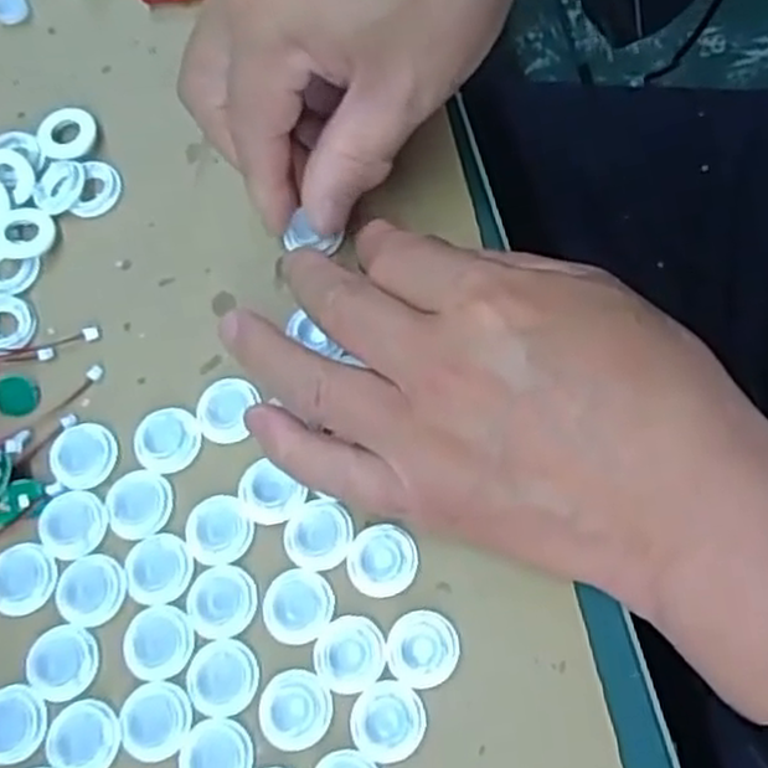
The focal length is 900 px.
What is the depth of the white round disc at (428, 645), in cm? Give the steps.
Opposite edges: (423, 609), (423, 690)
Real size ≈ 2.6 cm
Size in pixels = 690 − 609 = 81 px
Depth = focal length × real size ÷ size in pixels = 900 × 2.6 ÷ 81 = 28.9 cm
